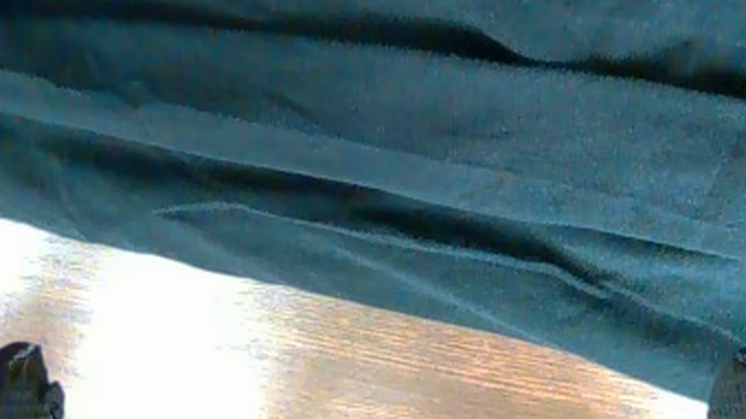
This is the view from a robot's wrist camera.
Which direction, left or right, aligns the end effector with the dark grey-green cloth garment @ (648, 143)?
right

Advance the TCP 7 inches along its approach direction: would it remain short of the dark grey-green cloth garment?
no

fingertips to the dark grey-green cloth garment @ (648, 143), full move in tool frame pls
right 3.2 inches, down 1.0 inches and forward 4.9 inches

